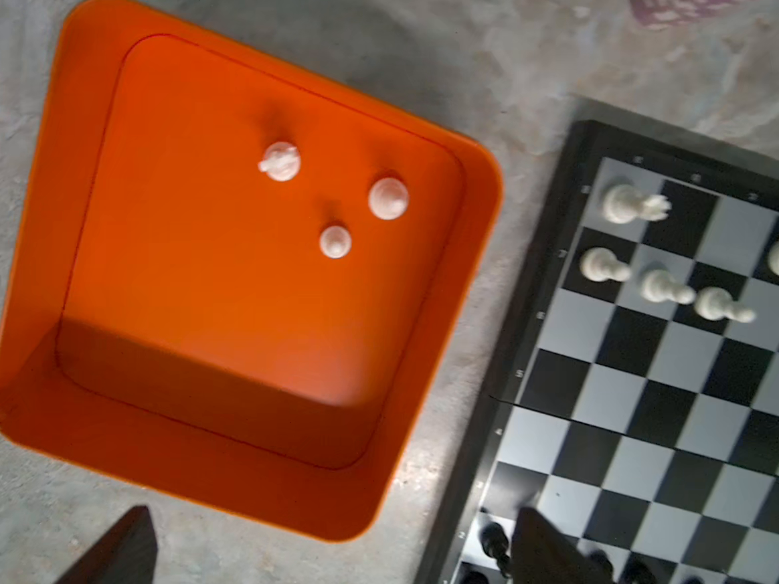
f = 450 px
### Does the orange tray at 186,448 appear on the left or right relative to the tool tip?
left

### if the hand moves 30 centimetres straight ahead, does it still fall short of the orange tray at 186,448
no

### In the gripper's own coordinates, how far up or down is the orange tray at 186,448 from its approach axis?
9.8 centimetres down

